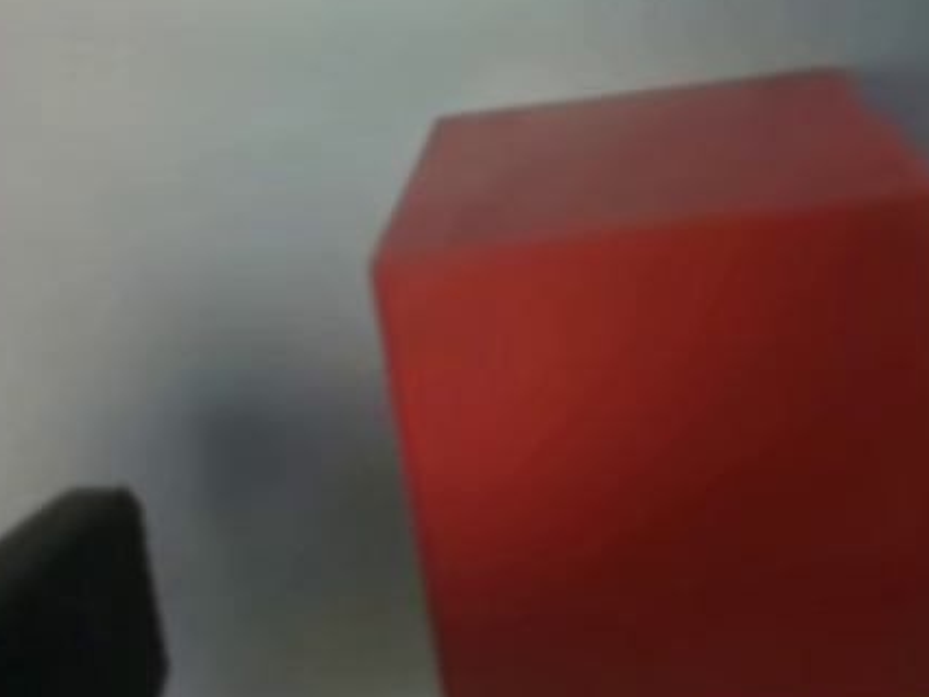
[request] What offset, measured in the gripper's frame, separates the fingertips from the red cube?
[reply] Shift 1 mm right, 30 mm up and 12 mm back.
